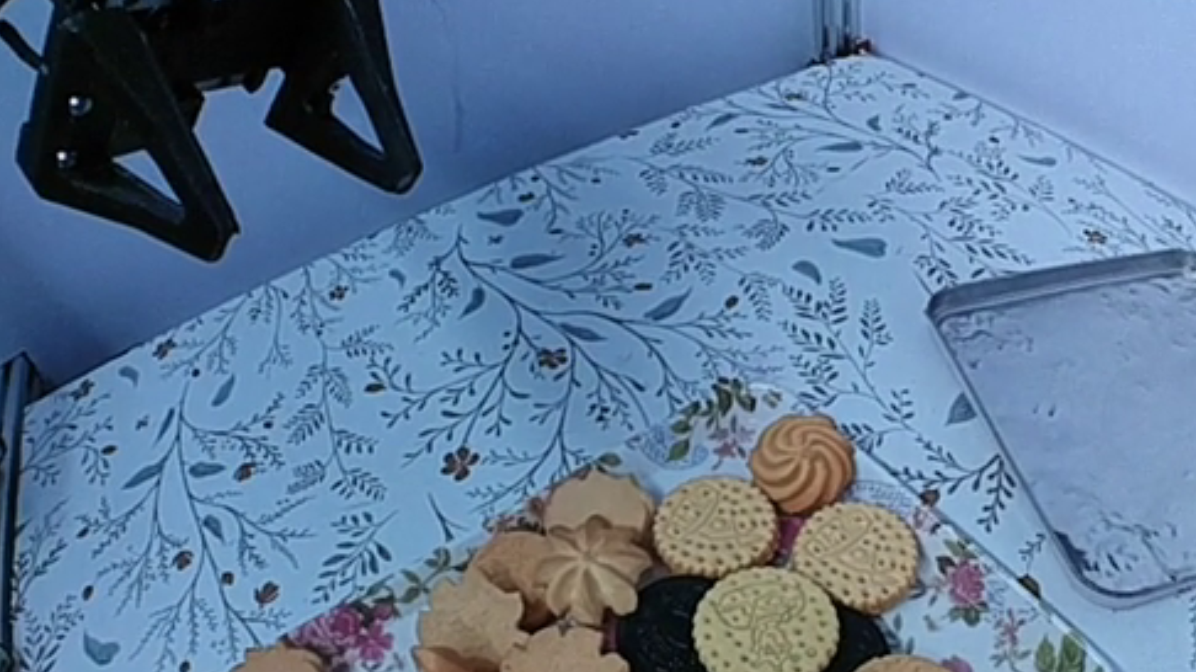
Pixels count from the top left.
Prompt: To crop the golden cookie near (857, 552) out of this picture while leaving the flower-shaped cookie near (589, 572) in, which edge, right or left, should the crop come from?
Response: right

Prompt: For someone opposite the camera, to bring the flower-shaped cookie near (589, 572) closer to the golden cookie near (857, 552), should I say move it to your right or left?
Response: left

